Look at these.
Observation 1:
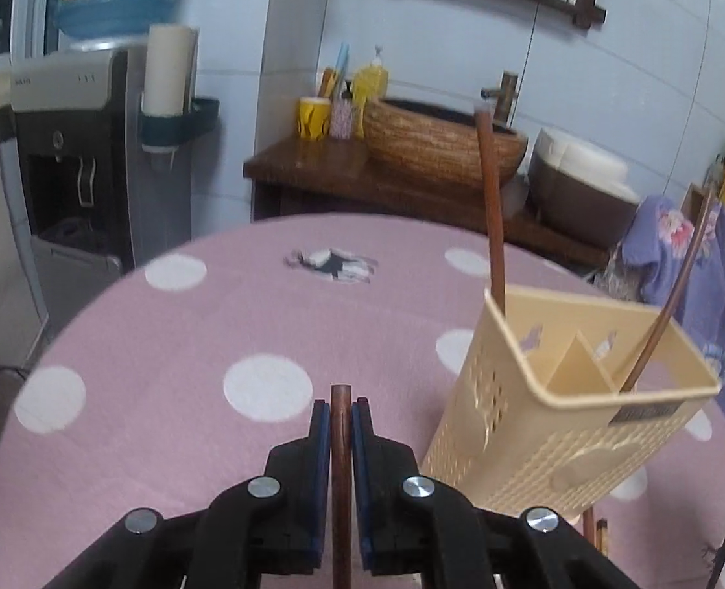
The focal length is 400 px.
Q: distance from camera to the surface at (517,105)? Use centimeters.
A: Estimated at 101.0 cm.
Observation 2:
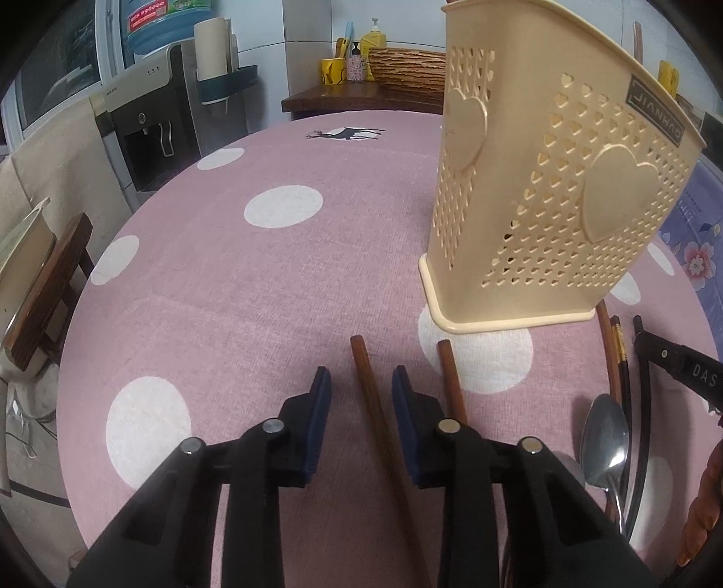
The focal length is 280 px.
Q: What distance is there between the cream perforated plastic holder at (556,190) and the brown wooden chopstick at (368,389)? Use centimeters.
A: It's about 11.5 cm.
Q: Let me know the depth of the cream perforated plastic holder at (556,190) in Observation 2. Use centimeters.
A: It's about 7.3 cm away.
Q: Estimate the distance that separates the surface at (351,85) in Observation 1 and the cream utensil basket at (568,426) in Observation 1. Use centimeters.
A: I get 107.2 cm.
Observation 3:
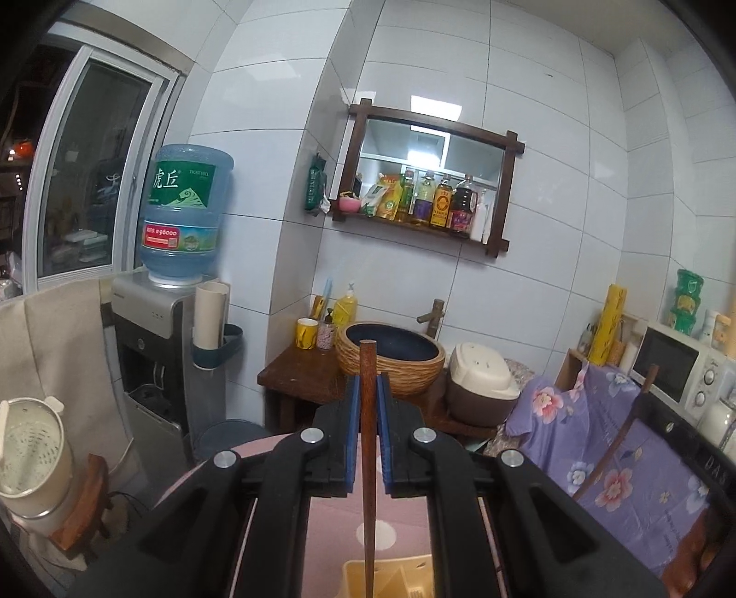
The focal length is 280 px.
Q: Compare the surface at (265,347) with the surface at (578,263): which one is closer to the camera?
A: Pretty sure it's the surface at (265,347).
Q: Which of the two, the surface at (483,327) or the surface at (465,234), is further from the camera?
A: I'd go with the surface at (483,327).
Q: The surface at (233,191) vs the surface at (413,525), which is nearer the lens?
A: The surface at (413,525), it seems.
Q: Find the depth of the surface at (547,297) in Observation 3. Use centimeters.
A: Somewhere near 111.4 cm.
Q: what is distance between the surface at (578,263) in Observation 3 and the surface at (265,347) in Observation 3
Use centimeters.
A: I get 138.9 cm.
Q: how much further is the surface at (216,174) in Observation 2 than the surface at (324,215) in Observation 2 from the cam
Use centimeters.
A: Looks like 6.5 cm.
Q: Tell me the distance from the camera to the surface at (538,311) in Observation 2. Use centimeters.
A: 14.0 cm from the camera.
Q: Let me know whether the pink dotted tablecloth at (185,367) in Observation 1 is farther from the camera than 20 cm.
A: Yes
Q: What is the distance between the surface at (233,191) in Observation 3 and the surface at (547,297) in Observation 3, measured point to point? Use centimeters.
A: They're about 134.8 cm apart.
